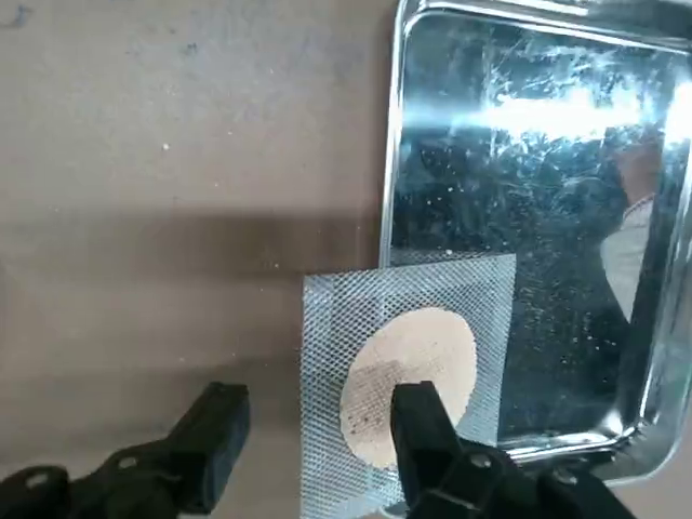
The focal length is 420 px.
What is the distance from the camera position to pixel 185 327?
189 millimetres

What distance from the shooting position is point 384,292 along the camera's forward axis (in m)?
0.182

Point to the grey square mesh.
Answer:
(476, 298)

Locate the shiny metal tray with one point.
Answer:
(465, 184)

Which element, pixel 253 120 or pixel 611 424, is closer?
pixel 253 120

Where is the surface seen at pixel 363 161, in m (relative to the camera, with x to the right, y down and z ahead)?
(0.007, -0.047, 0.193)

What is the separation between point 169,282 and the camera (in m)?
0.183

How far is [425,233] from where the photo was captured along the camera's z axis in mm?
207

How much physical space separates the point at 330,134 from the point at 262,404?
133 millimetres

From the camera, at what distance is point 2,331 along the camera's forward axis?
0.171 m

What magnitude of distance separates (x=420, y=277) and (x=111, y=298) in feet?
0.443

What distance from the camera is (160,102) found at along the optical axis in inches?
6.59

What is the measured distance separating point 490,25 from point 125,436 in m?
0.255

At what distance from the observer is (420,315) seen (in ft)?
0.638

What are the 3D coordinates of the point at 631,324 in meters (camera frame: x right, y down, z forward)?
(0.173, 0.037, 0.254)

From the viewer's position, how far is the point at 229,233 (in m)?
0.185

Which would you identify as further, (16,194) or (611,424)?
(611,424)

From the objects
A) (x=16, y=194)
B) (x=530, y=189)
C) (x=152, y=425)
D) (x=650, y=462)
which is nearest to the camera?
(x=16, y=194)

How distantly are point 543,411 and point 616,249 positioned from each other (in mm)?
105
